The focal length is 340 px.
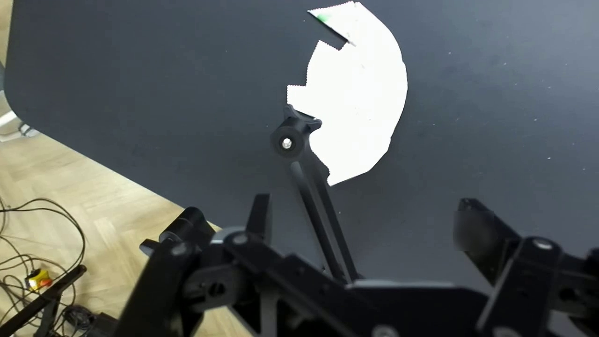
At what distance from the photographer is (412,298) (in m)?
0.091

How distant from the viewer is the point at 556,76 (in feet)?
1.336

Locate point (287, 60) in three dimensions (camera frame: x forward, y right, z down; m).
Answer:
(0.450, -0.018, -0.144)

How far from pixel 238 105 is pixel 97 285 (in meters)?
1.701

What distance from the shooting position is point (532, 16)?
389 mm

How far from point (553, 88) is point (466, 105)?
0.319 ft

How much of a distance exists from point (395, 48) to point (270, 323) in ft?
1.311

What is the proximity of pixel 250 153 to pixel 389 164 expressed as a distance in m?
0.201

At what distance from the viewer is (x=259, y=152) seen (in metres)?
0.504

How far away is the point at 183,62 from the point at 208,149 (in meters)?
0.126

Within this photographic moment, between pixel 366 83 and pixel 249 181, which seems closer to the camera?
pixel 366 83

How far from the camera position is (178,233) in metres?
0.344

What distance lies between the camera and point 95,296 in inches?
69.36

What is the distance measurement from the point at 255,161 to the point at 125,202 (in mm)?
1243

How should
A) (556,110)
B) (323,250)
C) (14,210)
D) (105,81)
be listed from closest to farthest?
(323,250), (556,110), (105,81), (14,210)

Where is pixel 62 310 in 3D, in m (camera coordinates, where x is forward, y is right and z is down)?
(1.792, -1.247, 0.729)

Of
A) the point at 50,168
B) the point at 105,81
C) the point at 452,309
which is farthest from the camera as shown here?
the point at 50,168

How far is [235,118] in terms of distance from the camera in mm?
490

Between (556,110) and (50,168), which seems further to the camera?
(50,168)

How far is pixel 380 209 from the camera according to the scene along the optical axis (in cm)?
50.7

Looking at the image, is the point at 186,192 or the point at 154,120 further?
the point at 186,192

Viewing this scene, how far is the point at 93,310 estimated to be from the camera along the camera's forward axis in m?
1.801

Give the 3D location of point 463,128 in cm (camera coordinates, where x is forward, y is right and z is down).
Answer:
(44.6, 21.0, -5.5)
